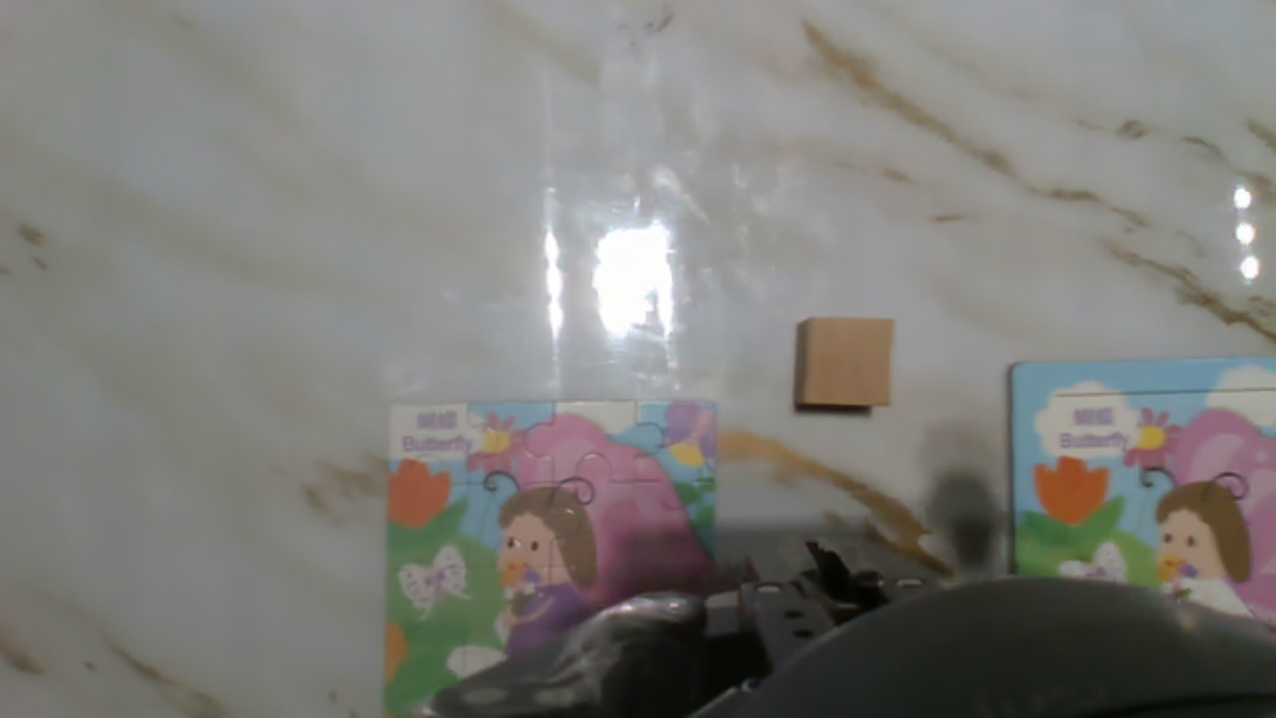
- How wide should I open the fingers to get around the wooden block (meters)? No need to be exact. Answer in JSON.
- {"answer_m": 0.03}
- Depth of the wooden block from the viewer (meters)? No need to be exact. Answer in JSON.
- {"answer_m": 0.31}
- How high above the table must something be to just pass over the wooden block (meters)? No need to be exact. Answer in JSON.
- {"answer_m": 0.03}
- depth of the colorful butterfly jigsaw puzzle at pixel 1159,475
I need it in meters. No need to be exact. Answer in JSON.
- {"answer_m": 0.34}
